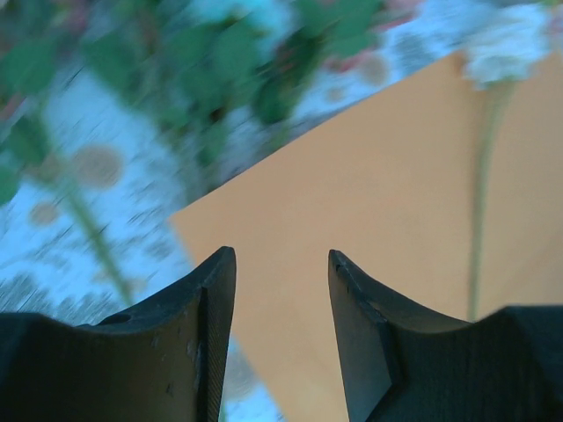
Measured along the approach axis, the fingertips are short of the white rose stem located at x=499, y=92 by 31 cm.
Lining my fingers up with the white rose stem located at x=499, y=92 takes a sideways move of 27 cm to the right.
